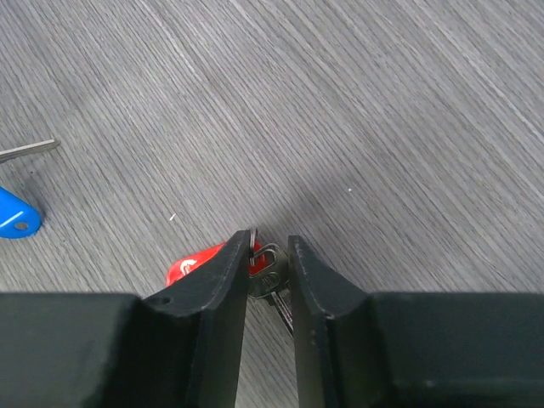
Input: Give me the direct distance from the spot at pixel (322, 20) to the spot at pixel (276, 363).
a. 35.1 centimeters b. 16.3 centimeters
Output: b
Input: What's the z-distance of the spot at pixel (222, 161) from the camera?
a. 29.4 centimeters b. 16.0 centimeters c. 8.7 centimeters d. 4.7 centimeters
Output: b
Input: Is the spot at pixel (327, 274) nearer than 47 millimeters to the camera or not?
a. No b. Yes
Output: a
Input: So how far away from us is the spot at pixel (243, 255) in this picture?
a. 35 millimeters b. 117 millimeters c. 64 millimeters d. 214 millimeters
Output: b
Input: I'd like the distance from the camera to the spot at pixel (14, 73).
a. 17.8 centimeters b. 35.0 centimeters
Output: a
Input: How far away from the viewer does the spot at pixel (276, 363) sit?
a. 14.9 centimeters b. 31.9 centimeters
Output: a
